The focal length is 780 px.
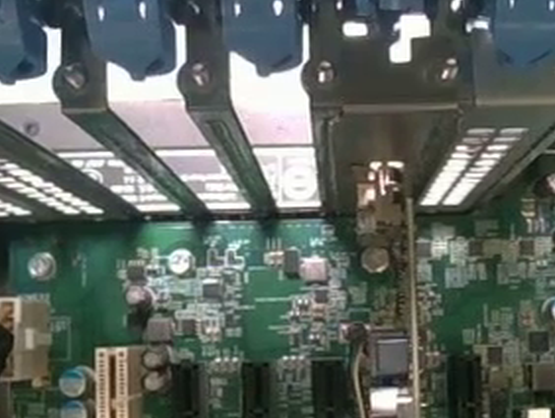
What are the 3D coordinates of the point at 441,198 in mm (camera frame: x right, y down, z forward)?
(46, -3, 213)

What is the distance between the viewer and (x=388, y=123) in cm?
14.0

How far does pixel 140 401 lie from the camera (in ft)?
0.750

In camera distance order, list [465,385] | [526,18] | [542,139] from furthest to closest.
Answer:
[465,385] → [542,139] → [526,18]

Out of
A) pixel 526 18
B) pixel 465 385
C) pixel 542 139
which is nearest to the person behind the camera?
pixel 526 18

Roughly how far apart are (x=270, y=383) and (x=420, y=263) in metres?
0.058

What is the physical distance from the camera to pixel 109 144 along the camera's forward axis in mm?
156

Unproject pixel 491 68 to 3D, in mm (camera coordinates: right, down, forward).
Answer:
(36, -23, 129)

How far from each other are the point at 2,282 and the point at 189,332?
2.49 inches

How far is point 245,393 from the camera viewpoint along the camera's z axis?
0.230 metres

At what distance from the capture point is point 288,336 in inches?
9.21

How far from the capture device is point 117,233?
243 mm

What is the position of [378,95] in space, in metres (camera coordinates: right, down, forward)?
(0.017, -0.019, 0.131)

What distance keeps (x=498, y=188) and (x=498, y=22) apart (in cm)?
9.4

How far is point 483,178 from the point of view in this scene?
18.8cm

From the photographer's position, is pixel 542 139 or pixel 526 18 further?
pixel 542 139

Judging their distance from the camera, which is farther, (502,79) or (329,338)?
(329,338)

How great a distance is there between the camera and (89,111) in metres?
0.136

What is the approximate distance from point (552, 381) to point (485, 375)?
0.066 ft

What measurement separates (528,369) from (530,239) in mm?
40

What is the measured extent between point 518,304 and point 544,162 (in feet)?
0.142

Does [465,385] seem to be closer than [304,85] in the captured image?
No

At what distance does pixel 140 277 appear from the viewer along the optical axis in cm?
24.0
